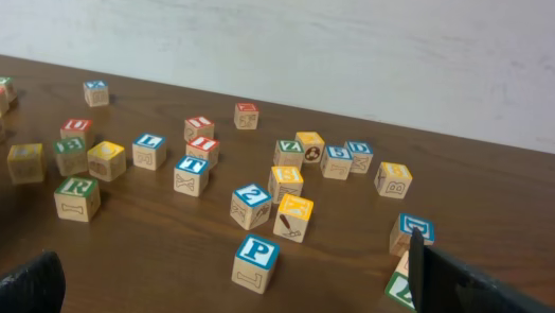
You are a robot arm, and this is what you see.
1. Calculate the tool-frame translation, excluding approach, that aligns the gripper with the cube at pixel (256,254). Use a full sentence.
In the gripper's frame, pointing the fingers straight at the cube at pixel (256,254) calls for a shift of 0.7 inches right and 4.5 inches down.
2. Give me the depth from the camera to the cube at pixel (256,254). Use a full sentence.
The cube at pixel (256,254) is at a depth of 10.9 inches.
